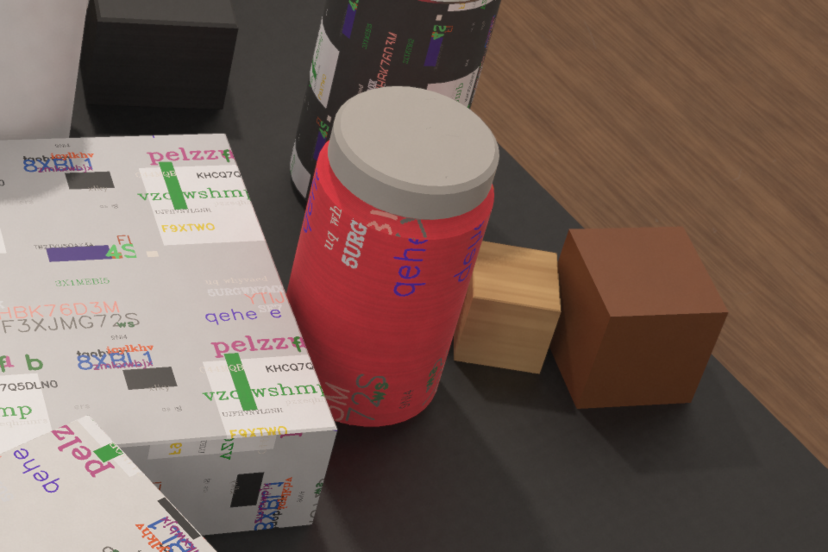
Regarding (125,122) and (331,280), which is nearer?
(331,280)

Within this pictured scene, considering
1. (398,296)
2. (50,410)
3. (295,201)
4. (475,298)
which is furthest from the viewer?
(295,201)

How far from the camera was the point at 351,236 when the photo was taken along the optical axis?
0.74 metres

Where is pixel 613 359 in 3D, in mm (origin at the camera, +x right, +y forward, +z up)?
(75, 817, -31)

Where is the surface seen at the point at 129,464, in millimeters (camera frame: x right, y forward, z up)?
(-87, 666, -58)

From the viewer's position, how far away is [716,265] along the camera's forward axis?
6.804ft

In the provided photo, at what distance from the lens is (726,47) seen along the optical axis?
7.752 ft

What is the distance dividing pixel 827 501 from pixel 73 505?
31.2cm

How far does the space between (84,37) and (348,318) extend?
0.22m

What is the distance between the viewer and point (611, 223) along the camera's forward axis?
6.849 ft

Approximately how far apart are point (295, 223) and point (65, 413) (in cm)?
19.7

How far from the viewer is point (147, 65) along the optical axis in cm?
89.7

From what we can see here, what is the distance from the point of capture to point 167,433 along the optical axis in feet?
2.32

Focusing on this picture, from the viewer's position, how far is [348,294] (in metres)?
0.75

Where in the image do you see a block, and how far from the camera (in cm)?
(634, 316), 80.3 cm

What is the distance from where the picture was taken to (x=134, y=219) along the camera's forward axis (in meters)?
0.78

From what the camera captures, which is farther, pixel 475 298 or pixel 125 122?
pixel 125 122

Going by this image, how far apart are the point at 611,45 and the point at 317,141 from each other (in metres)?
1.49
